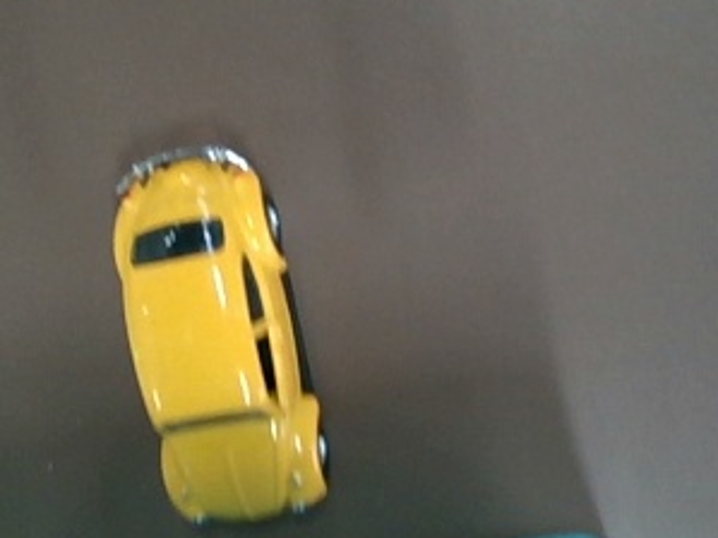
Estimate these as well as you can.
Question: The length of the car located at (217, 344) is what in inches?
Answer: 4.3in.

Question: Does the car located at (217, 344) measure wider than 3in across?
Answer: No.

